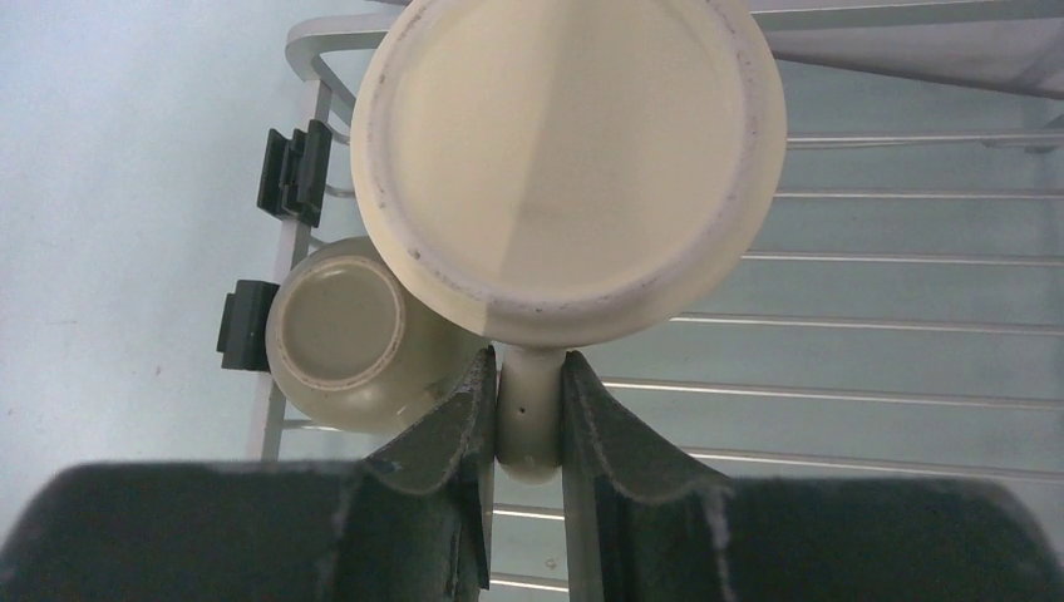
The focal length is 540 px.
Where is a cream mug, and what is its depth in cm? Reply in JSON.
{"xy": [570, 124], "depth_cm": 12.4}
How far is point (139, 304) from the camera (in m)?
0.28
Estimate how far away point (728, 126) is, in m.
0.12
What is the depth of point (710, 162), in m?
0.12
